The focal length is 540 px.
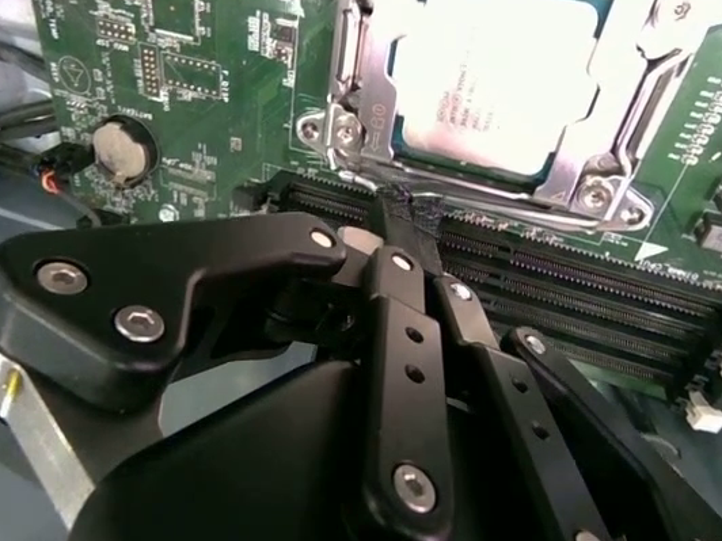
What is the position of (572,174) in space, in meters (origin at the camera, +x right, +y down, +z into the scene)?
(0.055, -0.025, 0.139)

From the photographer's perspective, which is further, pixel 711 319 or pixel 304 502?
pixel 711 319

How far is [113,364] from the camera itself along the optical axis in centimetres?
6.5

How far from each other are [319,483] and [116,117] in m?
0.156

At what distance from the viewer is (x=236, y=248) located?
95mm

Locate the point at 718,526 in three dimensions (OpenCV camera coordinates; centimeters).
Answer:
(5.6, 4.0, 8.5)

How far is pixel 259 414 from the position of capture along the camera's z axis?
72 millimetres

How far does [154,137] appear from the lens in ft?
0.591

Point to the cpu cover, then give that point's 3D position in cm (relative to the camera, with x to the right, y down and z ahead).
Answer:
[630,90], at (6.3, -4.2, 12.5)

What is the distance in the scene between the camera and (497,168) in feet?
0.473

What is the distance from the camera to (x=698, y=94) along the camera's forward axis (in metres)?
0.126

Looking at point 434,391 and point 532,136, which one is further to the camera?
point 532,136

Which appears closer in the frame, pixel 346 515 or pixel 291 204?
pixel 346 515

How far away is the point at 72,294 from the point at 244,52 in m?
0.106

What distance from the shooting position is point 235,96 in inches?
6.38

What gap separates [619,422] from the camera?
0.103m

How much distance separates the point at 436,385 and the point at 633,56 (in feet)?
0.299

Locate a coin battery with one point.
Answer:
(125, 148)

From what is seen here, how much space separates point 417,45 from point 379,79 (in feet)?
0.044
